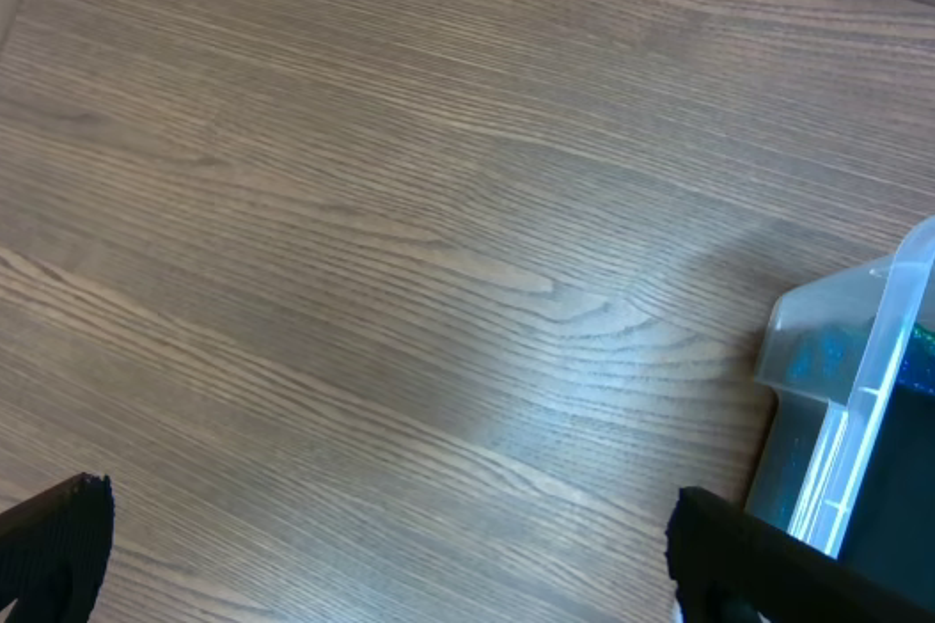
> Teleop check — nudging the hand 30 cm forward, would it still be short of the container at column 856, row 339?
no
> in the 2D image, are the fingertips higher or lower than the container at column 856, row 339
lower
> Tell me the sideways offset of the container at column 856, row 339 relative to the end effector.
right by 9 in
